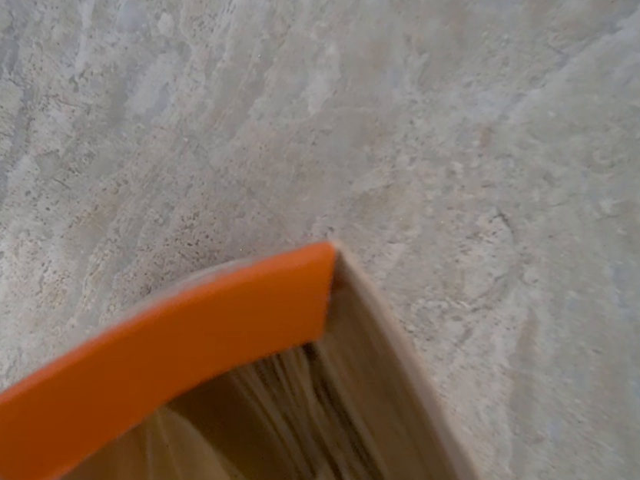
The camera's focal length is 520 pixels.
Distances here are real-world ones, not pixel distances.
Going straight from the spot at (578, 276) to the spot at (395, 45) covers 3.3 in.
Going straight from the spot at (127, 218) to the spot at (191, 79) covers 2.0 in.
Going straight from the spot at (388, 58) to the spot at (636, 51) covers 2.6 in.
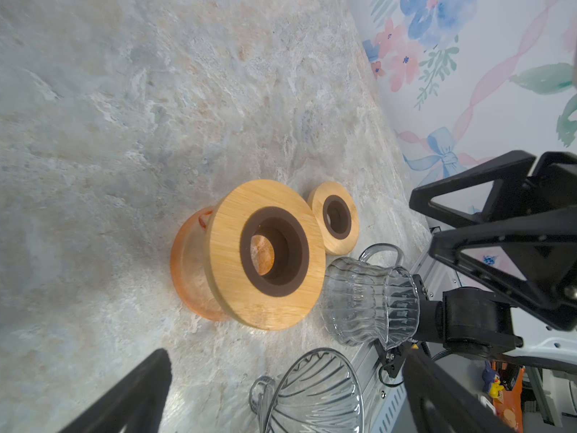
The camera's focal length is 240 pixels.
Going straight from the spot at (181, 57) to the spot at (60, 204) covers 7.3 in.
Going straight from the spot at (534, 356) to the spot at (170, 53) covers 22.3 in.
Going straight from the spot at (358, 349) to the spot at (564, 198) covers 11.6 in.
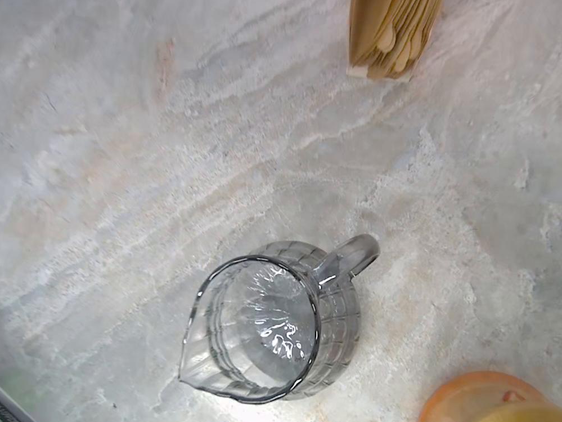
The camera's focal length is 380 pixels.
Going straight from the spot at (552, 205) to the spot at (213, 97) covers 11.4 in.
Going straight from the spot at (499, 117) to the spot at (512, 159) covers 1.3 in.
Going straight from the spot at (88, 62) to the spot at (390, 369) covers 14.9 in.
